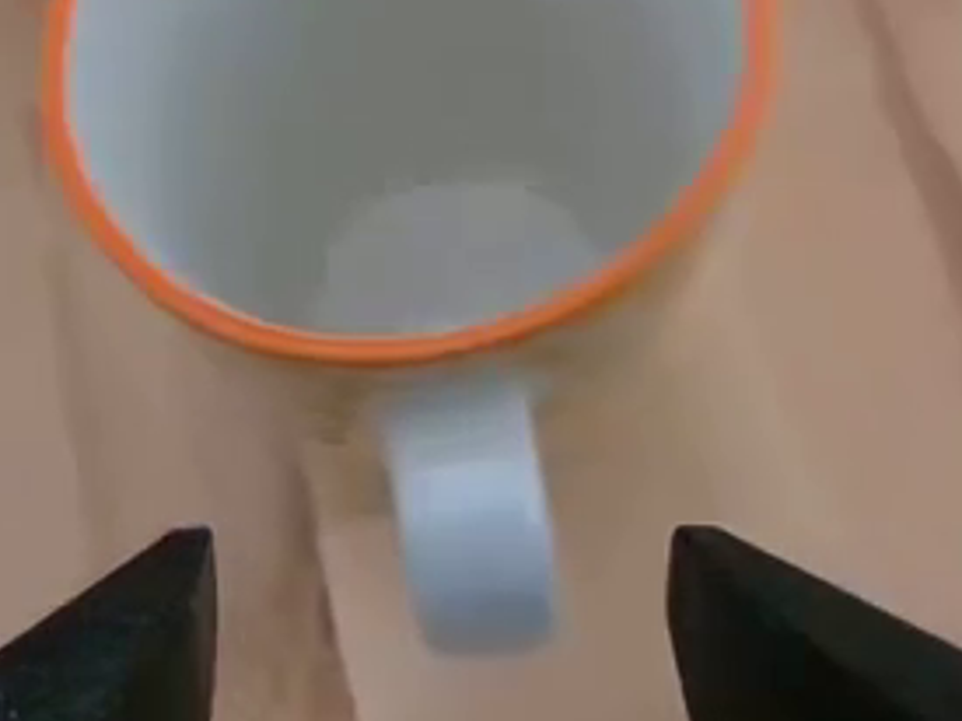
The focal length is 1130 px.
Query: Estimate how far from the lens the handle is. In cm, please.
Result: 12.9 centimeters
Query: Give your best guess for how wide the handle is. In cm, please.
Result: 1.7 centimeters
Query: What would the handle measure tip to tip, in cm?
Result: 3.4 centimeters
